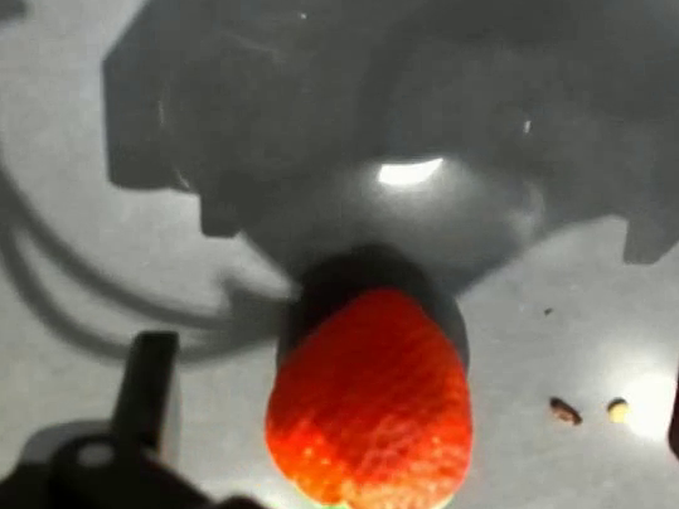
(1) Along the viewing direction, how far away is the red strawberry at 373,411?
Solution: 184 mm.
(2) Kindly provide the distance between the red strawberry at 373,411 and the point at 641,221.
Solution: 76 mm.
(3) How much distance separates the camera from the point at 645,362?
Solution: 225 mm.
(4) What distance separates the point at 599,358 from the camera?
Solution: 225 mm.
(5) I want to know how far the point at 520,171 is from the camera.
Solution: 207 mm.
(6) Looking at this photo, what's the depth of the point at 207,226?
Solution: 212 mm.
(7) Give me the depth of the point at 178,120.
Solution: 203 mm.
